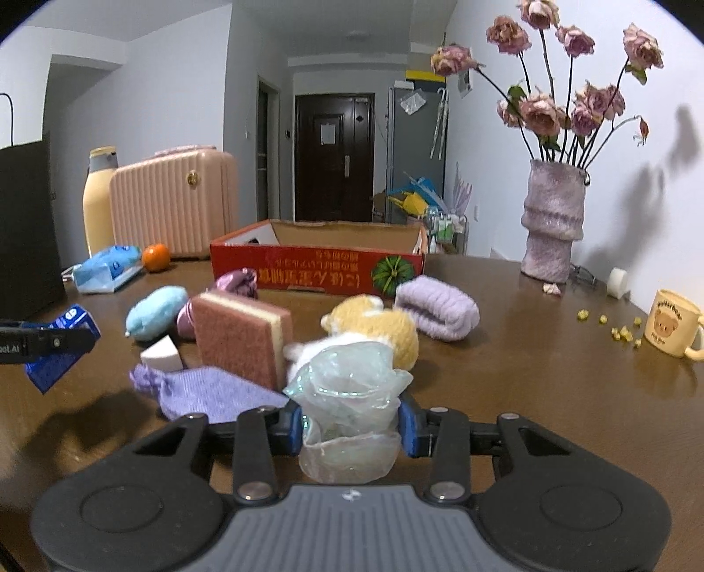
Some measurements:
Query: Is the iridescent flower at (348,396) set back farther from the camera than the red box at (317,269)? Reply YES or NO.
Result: NO
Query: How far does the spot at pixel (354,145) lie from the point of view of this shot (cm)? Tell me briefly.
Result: 424.0 cm from the camera.
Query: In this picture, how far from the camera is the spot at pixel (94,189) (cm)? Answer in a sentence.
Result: That's 57.4 cm.
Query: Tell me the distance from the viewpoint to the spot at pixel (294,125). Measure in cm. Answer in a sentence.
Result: It's 413.1 cm away.
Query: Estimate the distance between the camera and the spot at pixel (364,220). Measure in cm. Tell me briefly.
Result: Approximately 474.4 cm.
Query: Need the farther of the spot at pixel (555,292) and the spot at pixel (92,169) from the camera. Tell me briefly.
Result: The spot at pixel (92,169).
